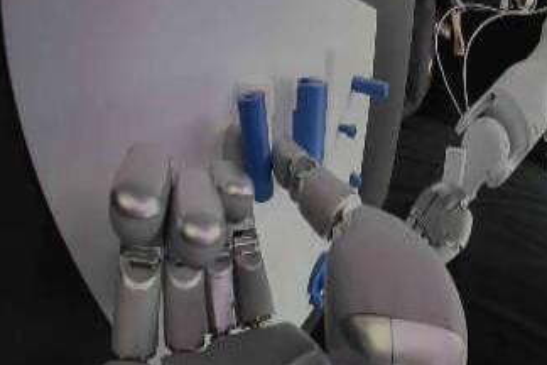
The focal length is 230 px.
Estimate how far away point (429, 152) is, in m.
1.86
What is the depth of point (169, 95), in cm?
10.4
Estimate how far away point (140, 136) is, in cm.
9.8
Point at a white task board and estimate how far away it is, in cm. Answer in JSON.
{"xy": [113, 43], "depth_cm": 7.5}
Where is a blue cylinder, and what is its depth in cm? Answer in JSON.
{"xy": [311, 93], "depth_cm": 15.1}
